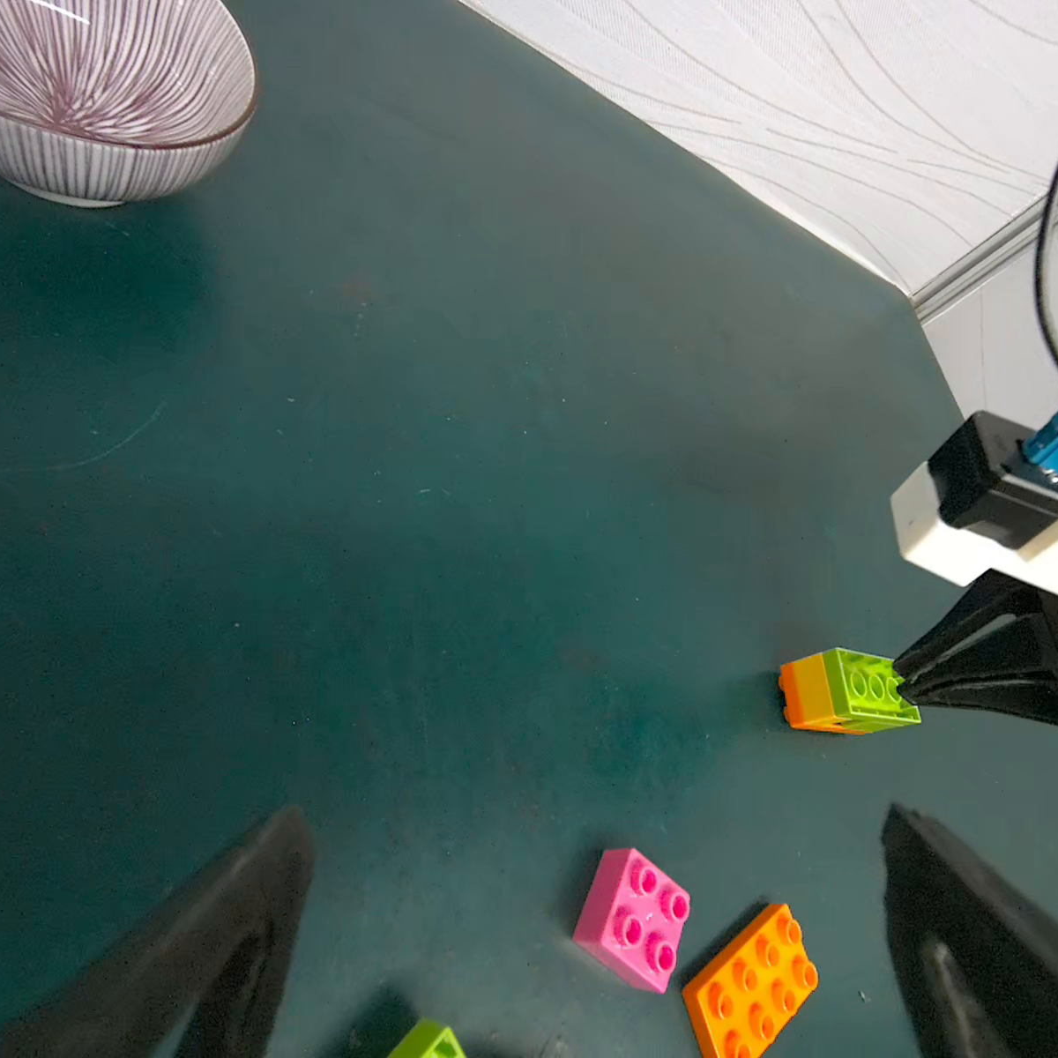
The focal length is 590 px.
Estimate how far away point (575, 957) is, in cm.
20.7
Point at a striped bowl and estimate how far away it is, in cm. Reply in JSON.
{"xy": [96, 100], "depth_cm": 22.5}
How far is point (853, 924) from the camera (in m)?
0.285
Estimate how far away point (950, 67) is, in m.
0.540
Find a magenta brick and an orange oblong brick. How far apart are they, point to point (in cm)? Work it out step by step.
Magenta brick: at (637, 905), depth ≈ 21.2 cm
Orange oblong brick: at (755, 986), depth ≈ 23.0 cm
Offset across the image ≈ 6.2 cm
Depth offset = 23.0 − 21.2 = 1.8 cm
Total distance = √(offset across the image² + depth offset²) = √(6.2² + 1.8²) = 6.5 cm
